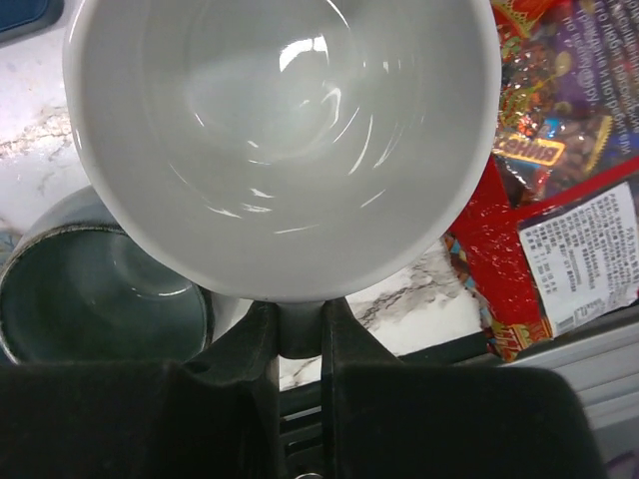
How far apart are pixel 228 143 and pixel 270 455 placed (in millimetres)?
101

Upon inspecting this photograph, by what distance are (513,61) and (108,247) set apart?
233 mm

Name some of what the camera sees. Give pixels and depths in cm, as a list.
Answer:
- snack packets [559,130]: 20.1 cm
- barcode [566,324]: 24.3 cm
- mug [280,140]: 14.0 cm

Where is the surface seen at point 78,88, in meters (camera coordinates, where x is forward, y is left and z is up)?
(0.092, 0.058, 0.037)

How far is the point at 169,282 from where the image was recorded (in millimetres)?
233

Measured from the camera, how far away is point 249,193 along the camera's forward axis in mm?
133

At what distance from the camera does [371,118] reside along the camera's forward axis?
0.14m

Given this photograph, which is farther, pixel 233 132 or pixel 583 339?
pixel 583 339

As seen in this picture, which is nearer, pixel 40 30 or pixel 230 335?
pixel 230 335

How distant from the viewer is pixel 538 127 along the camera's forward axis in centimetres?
19.9

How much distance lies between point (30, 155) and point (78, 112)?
152 mm

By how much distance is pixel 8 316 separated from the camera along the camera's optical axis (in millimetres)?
146

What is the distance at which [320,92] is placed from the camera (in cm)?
13.8

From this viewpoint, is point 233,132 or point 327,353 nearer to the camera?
point 327,353

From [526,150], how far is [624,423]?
10.77 inches

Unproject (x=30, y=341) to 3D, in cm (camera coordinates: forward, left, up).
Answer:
(15.5, 11.7, -4.0)

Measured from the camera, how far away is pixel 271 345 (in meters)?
0.09

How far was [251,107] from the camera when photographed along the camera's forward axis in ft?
0.45
